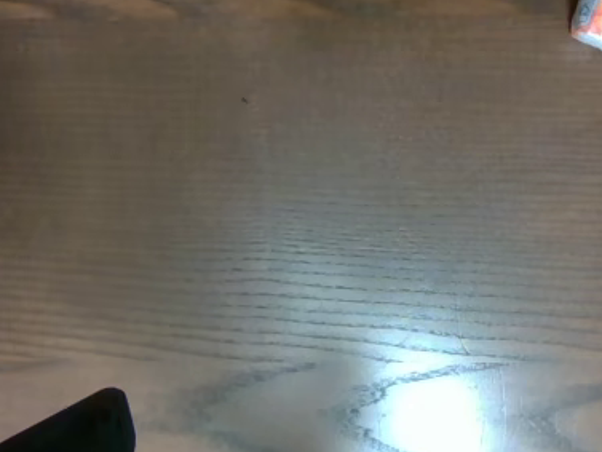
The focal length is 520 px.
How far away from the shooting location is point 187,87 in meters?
0.269

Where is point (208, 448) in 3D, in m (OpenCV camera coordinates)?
(-0.054, 0.132, 0.316)

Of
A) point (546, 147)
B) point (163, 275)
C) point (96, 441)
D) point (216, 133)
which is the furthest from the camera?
point (163, 275)

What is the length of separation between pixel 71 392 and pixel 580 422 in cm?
29.6

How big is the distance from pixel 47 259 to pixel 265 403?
0.470 feet

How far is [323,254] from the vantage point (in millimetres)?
277

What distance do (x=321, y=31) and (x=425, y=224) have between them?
0.355 ft

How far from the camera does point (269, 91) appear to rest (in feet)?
0.862

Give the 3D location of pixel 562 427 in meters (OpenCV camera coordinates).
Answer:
(0.151, 0.116, 0.278)

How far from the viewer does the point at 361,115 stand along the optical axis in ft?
0.845

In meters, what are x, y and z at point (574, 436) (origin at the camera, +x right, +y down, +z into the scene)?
(0.158, 0.123, 0.278)

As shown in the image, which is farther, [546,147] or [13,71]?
[13,71]

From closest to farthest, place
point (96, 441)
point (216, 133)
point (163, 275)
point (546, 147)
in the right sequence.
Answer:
point (96, 441) → point (546, 147) → point (216, 133) → point (163, 275)

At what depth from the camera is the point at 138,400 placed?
1.033 ft

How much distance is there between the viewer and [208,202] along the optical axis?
0.281 metres

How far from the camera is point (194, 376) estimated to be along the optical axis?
12.03 inches

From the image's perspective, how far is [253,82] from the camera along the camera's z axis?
0.263m

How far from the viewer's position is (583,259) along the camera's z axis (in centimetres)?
25.5

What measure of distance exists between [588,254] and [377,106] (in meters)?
0.135

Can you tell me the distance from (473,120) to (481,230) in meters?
0.057

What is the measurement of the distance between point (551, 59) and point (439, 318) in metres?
0.144

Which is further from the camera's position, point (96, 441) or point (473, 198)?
point (473, 198)

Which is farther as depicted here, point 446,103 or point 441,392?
point 441,392
